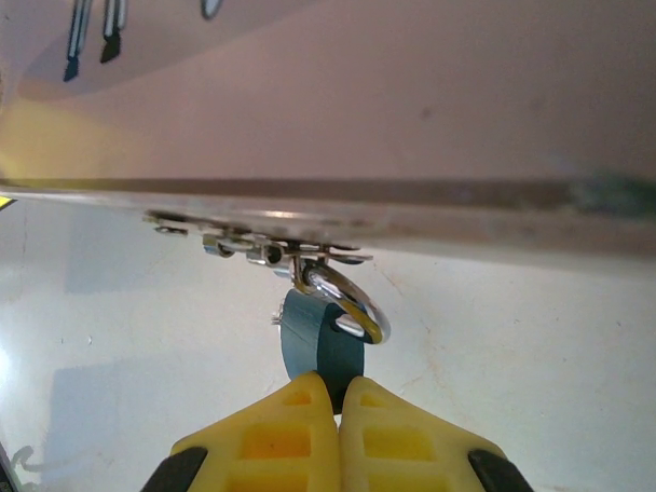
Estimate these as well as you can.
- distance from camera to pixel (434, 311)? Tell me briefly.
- 0.115 metres.
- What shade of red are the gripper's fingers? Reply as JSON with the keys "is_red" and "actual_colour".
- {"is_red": false, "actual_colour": "yellow"}
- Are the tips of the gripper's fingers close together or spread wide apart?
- The fingertips are close together.
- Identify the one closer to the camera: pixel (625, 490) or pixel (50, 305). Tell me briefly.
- It looks like pixel (625, 490) is nearer.
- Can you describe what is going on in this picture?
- Two yellow gripper fingers are at a dark teal padlock with a shiny metal shackle. The padlock is by a small metal latch on the edge of a pale surface. A pinkish surface fills the top of the view, with parts of a few metal items at its upper left.
